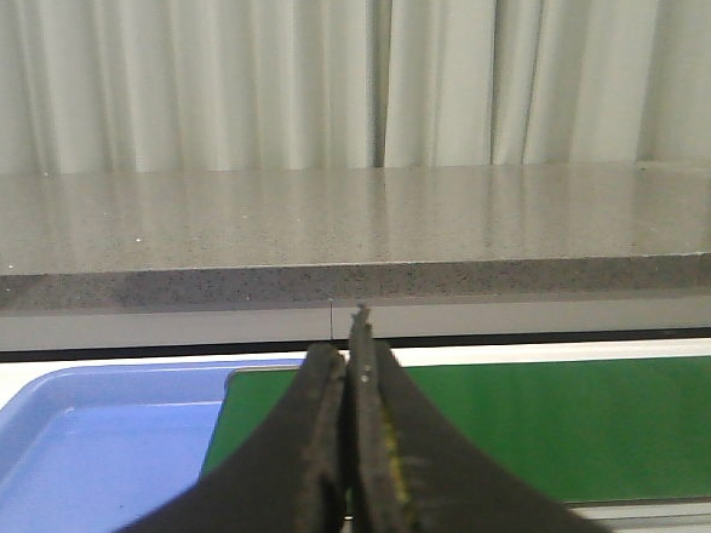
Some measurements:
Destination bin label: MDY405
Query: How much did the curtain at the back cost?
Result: I can't tell what the curtain cost from the photo.
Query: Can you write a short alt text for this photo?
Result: A blurry dark gripper in front of a blue tray and a green surface, with a speckled stone-like ledge and pale curtains behind.
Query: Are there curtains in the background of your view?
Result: Yes, there are.
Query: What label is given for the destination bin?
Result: The destination bin's label is MDY405.
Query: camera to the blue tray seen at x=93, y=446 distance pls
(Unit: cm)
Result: 47.3 cm
